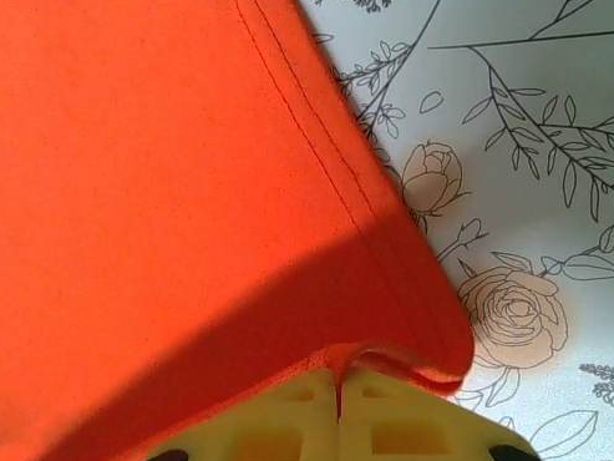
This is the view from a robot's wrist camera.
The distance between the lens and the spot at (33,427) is 22 centimeters.
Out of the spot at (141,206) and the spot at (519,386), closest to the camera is the spot at (519,386).
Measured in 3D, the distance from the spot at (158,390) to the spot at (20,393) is 8 centimeters.
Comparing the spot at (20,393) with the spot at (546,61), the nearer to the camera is the spot at (546,61).
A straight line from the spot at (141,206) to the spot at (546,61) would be 14 centimeters long.
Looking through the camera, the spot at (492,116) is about 11 centimeters away.
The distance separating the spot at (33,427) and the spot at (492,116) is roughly 23 centimeters.
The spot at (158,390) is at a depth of 19 centimeters.
